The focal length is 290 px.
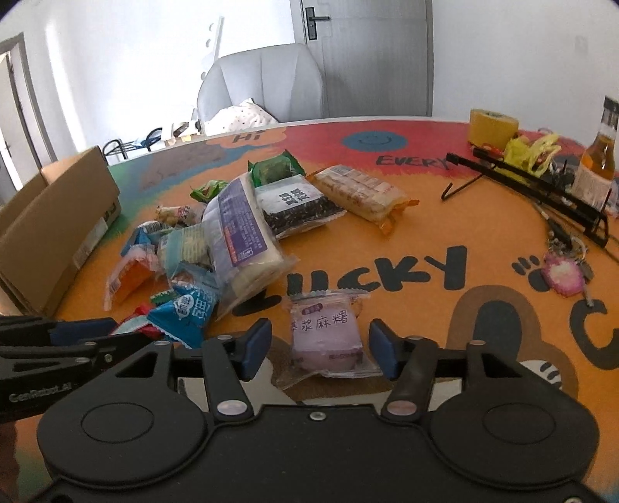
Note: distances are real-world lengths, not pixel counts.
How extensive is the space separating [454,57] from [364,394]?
1.680m

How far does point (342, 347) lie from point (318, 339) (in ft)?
0.039

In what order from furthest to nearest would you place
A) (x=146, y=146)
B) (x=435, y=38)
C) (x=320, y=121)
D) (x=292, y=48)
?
1. (x=146, y=146)
2. (x=435, y=38)
3. (x=292, y=48)
4. (x=320, y=121)

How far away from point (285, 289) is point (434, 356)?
13.5 centimetres

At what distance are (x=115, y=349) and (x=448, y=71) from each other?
1818mm

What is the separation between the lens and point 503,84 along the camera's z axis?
791 mm

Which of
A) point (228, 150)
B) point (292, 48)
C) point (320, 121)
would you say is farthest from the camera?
point (292, 48)

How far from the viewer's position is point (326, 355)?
0.411 feet

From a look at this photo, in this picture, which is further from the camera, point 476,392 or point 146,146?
point 146,146

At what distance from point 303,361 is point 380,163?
0.275m

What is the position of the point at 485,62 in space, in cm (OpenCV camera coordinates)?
(71.6, -82.3, 87.7)

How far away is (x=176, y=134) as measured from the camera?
5.428 ft

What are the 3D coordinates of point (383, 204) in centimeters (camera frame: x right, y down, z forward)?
(5.4, -4.1, 23.0)

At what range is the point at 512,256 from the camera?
0.200 meters

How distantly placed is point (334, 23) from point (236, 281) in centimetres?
190.0

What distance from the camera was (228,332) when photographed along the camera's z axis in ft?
0.586

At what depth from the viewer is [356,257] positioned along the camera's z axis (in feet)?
0.717

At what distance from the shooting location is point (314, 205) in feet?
0.751

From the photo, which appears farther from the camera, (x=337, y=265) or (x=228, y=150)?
(x=228, y=150)

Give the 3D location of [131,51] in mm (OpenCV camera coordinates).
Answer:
(-1398, -1521, 1406)

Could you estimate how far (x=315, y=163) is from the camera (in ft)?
1.155

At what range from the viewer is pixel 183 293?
17.4 cm

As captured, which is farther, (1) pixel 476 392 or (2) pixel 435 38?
(2) pixel 435 38
